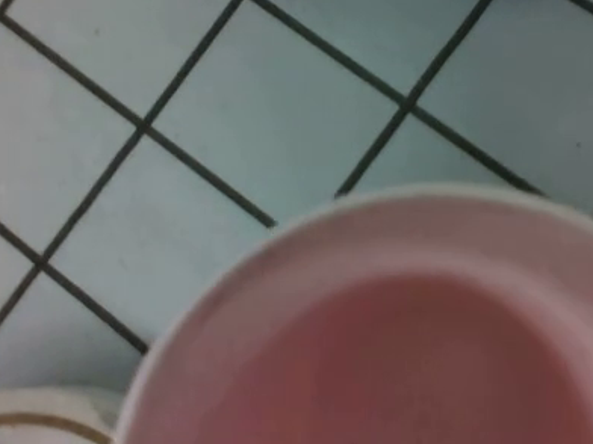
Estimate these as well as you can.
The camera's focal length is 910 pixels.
The distance between the lens and point (460, 151) is three hundred seven millimetres.
Point (304, 114) appears at a camera distance of three hundred twenty millimetres.
The estimated distance from point (198, 169) to point (304, 114) is forty-three millimetres.
Point (198, 169) sits three hundred twenty-nine millimetres from the camera.
